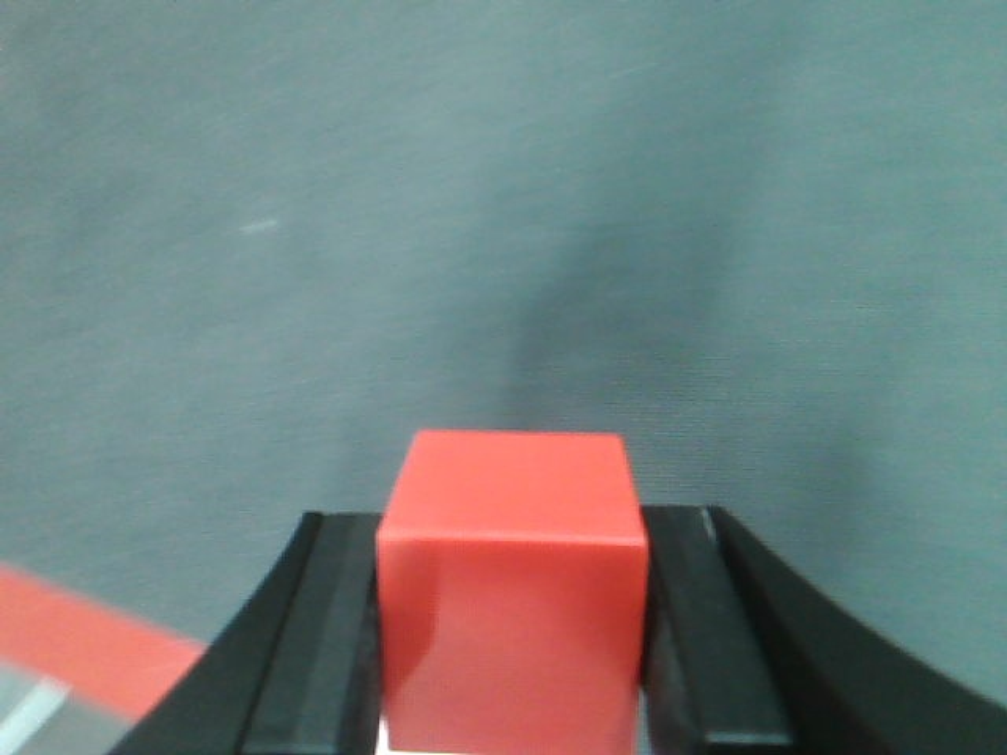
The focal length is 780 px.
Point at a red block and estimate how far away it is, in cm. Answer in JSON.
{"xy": [512, 535], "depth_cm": 9.3}
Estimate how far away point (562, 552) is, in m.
0.09
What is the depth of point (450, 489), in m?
0.10
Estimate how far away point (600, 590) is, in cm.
9.4
